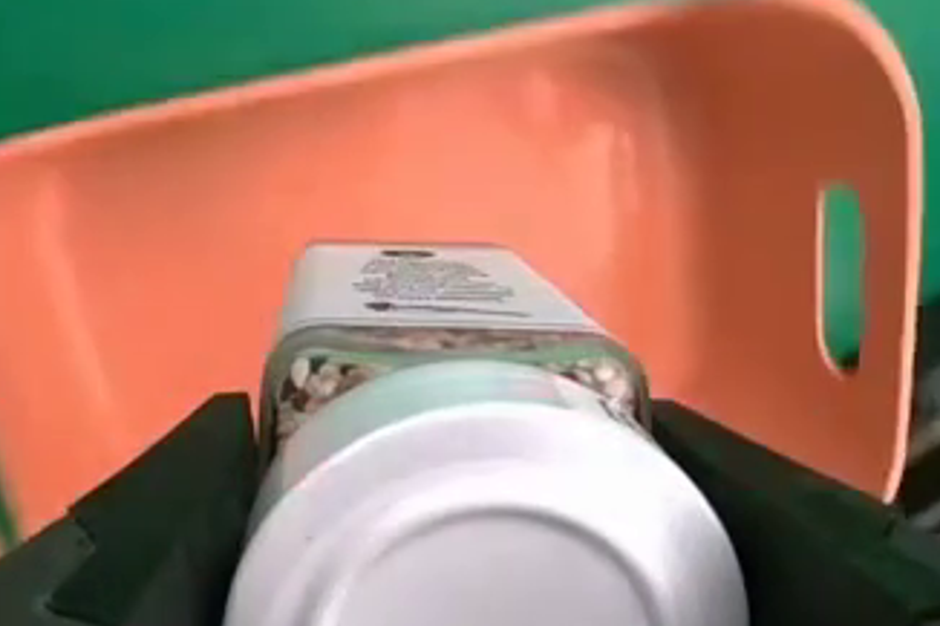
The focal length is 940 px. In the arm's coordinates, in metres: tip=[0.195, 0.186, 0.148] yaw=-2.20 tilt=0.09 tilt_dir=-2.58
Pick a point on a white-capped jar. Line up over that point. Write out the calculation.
White-capped jar: at (482, 589)
Where the gripper would land: (456, 436)
Error right in the image ≈ -0.004 m
Error up in the image ≈ 0.008 m (as if seen from straight overhead; perspective puts the point's pixel below the landing spot)
Image right, in the arm's axes = (cos(yaw), sin(yaw)) = (cos(-2.20), sin(-2.20)) = (-0.589, -0.808)
Image up, in the arm's axes = (-sin(yaw), cos(yaw)) = (0.808, -0.589)
Move = error right * image right + error up * image up = -0.004 * (-0.589, -0.808) + 0.008 * (0.808, -0.589) = (0.009, -0.001) m
New position = tip + move = (0.195, 0.186) + (0.009, -0.001) = (0.204, 0.185) m
Length of the move = sqrt(0.009^2 + (-0.001)^2) = 0.009 m
Lined up before the move (within 0.02 m)? 0.009 < 0.02, so yes
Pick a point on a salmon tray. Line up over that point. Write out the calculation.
Salmon tray: at (410, 186)
Where the gripper would land: (456, 436)
Error right in the image ≈ 0.014 m (as if seen from straight overhead; perspective puts the point's pixel left of the landing spot)
Error up in the image ≈ -0.014 m (as if seen from straight overhead; perspective puts the point's pixel above the landing spot)
Image right, in the arm's axes = (cos(yaw), sin(yaw)) = (cos(-2.20), sin(-2.20)) = (-0.589, -0.808)
Image up, in the arm's axes = (-sin(yaw), cos(yaw)) = (0.808, -0.589)
Move = error right * image right + error up * image up = 0.014 * (-0.589, -0.808) + (-0.014) * (0.808, -0.589) = (-0.020, -0.003) m
New position = tip + move = (0.195, 0.186) + (-0.020, -0.003) = (0.175, 0.183) m
Length of the move = sqrt((-0.020)^2 + (-0.003)^2) = 0.02022 m
Lined up before the move (within 0.02 m)? 0.02022 >= 0.02, so no
